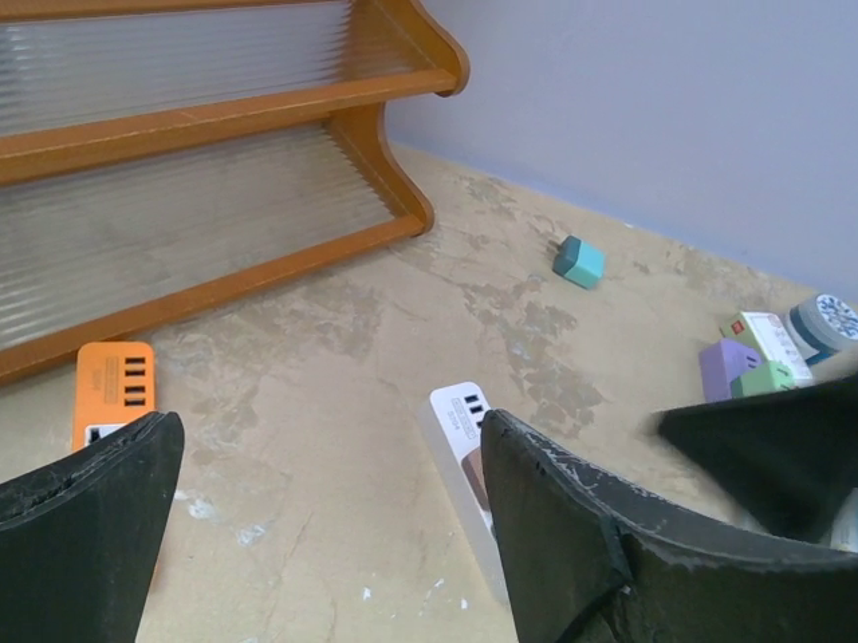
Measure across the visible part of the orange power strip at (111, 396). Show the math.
True size ≈ 4.8 cm
Edge pixels: (75, 396), (154, 396)
Apparent size = 154 - 75 = 79 px
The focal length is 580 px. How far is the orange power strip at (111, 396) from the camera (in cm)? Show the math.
Depth = focal length · true size / apparent size = 580 · 4.8 / 79 = 35.2 cm
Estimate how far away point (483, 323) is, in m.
0.546
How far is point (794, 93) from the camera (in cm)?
56.8
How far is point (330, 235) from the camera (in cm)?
54.6
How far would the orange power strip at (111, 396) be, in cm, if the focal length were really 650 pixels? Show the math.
Depth = focal length · true size / apparent size = 650 · 4.8 / 79 = 39.5 cm
